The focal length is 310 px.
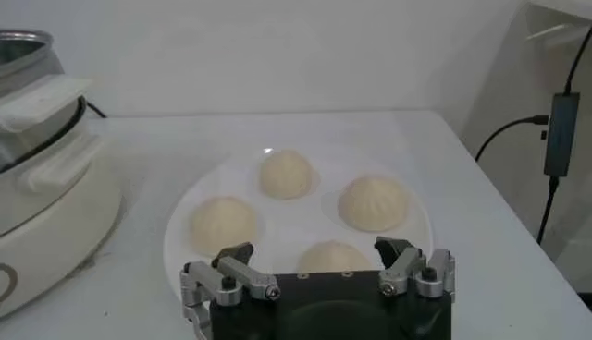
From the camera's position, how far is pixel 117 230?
1.315 ft

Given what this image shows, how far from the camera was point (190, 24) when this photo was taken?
21.37 inches

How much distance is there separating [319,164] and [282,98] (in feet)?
0.688

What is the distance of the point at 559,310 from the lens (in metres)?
0.294

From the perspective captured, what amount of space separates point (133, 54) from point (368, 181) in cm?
51.1

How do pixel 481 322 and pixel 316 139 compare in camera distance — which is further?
pixel 316 139

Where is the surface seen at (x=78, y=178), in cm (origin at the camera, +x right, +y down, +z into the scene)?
(-24.6, 0.3, 33.7)

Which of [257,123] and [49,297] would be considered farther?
[257,123]

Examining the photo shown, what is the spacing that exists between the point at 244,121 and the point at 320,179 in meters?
0.250

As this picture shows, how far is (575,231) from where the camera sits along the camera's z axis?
1.880 feet

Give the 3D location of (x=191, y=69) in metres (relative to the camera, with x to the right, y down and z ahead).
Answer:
(-0.212, -0.209, 0.598)

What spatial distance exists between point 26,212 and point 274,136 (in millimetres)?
377

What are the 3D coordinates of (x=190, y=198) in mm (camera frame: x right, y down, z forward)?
(-150, 31, 419)

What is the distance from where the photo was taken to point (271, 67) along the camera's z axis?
591 mm

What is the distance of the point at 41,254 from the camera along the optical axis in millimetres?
310

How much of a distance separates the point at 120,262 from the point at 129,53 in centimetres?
42.1

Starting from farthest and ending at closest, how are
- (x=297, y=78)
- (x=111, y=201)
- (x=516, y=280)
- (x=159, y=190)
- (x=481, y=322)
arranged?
(x=297, y=78) > (x=159, y=190) > (x=111, y=201) > (x=516, y=280) > (x=481, y=322)

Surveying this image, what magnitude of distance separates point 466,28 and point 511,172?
328 mm

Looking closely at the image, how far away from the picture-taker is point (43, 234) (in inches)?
11.98

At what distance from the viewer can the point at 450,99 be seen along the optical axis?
2.025 ft

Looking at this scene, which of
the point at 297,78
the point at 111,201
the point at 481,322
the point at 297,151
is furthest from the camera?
the point at 297,78

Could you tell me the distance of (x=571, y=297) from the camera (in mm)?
305

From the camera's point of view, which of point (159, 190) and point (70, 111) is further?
point (159, 190)
